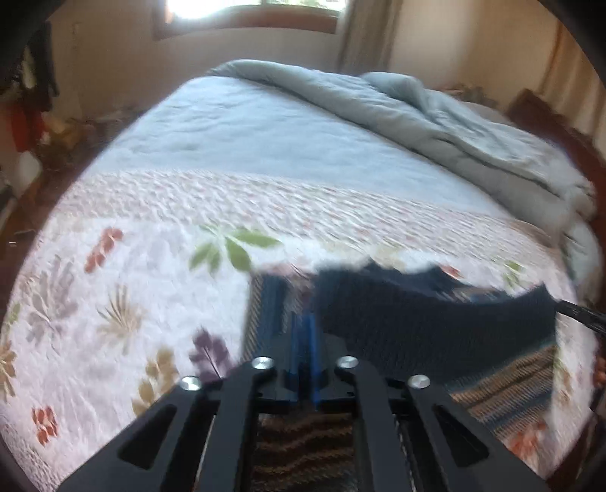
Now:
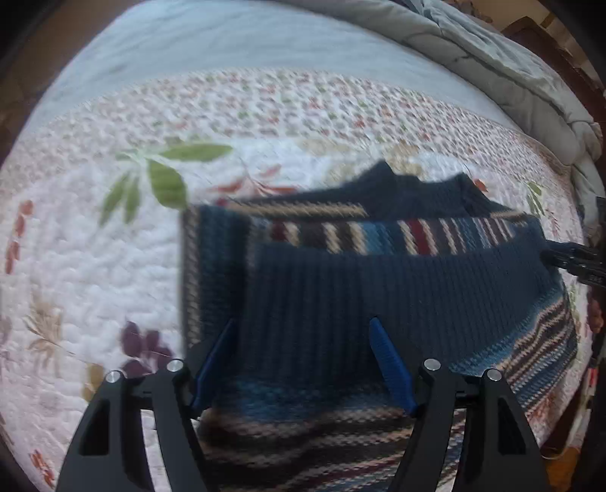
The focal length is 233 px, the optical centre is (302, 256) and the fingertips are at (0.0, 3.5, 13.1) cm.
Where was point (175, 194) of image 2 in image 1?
[243, 263]
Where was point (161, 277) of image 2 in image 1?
[231, 308]
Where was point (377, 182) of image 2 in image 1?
[369, 271]
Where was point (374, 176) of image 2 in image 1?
[363, 268]
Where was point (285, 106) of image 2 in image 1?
[314, 215]
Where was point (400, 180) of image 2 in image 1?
[385, 272]
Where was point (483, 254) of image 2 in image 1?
[436, 309]
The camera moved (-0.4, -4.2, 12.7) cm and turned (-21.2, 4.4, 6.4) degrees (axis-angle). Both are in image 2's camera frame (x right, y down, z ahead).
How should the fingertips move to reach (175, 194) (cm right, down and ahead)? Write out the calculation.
Match in image 1: (243, 263)
Lens distortion: too large to triangulate
Estimated depth ≈ 16.7 cm
Right of the camera ≈ -10.5 cm
Down from the camera ≈ -5.2 cm
Offset = (right, down, depth) − fingertips = (-10.5, -5.2, 16.7) − (0.0, 3.5, 13.1) = (-10.5, -8.7, 3.6) cm
If I closed now, would that point be between the fingertips? no
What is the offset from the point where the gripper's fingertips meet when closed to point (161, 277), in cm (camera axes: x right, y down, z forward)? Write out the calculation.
Match in image 1: (231, 308)
Lens distortion: too large to triangulate
Estimated depth ≈ 14.8 cm
Right of the camera ≈ -10.4 cm
Down from the camera ≈ 1.5 cm
Offset = (right, down, depth) − fingertips = (-10.4, 1.5, 14.8) − (0.0, 3.5, 13.1) = (-10.4, -2.0, 1.7) cm
If I closed now, would that point be between the fingertips? no
